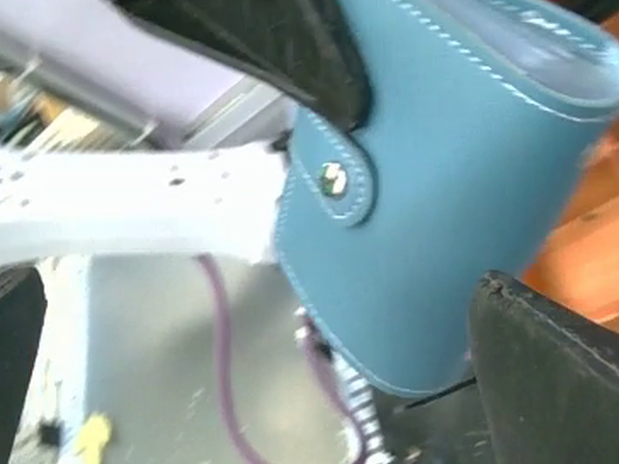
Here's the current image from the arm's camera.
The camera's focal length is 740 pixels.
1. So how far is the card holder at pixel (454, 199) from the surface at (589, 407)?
I'd say 6.9 cm.
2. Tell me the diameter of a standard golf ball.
A standard golf ball is at least about 42.7 mm in diameter.
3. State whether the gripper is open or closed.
Open
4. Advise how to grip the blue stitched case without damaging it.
Gently, with light, even pressure
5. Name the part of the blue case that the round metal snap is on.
The closure strap
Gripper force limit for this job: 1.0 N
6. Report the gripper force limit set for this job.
1.0 N
